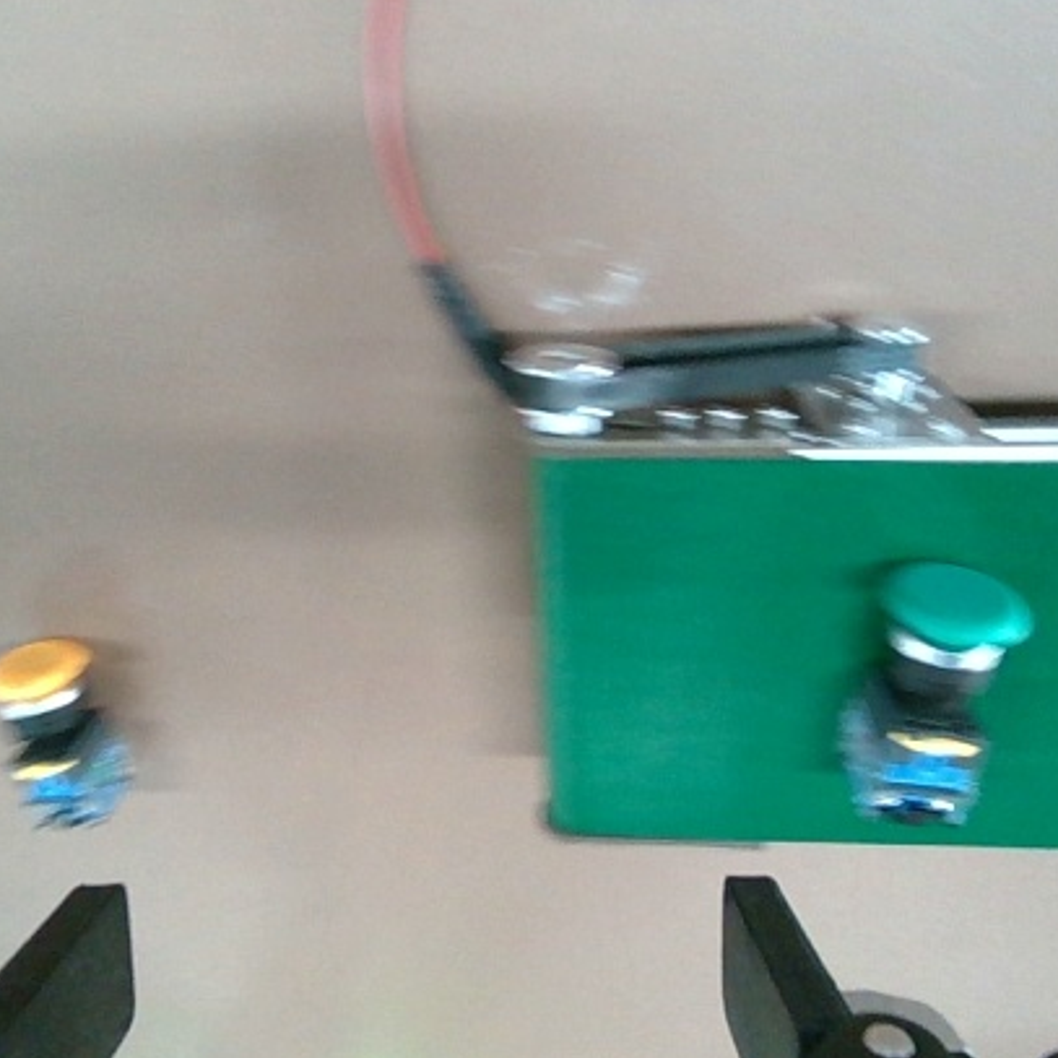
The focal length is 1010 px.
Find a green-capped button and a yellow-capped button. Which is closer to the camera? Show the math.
Green-capped button: pixel (947, 604), depth: about 29.6 cm
Yellow-capped button: pixel (35, 669), depth: about 41.9 cm
Depths: 29.6 < 41.9
Closer: green-capped button
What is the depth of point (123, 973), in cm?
14.7
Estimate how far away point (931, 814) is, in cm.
32.3
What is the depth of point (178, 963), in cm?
52.6
